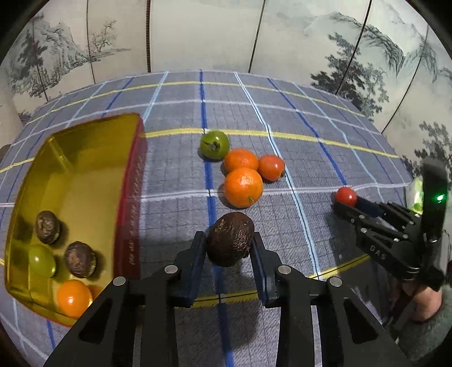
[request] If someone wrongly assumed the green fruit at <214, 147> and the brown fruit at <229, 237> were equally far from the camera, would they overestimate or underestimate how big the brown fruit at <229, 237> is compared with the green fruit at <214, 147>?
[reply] overestimate
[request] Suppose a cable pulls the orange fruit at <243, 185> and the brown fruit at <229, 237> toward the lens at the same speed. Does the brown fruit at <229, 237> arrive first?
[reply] yes
